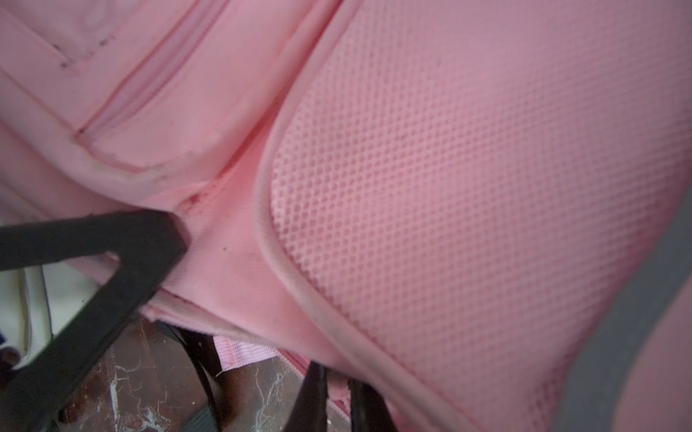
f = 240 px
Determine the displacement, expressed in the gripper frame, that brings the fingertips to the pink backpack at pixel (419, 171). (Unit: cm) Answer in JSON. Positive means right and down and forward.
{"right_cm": 2.2, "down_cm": -6.9, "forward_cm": 0.2}
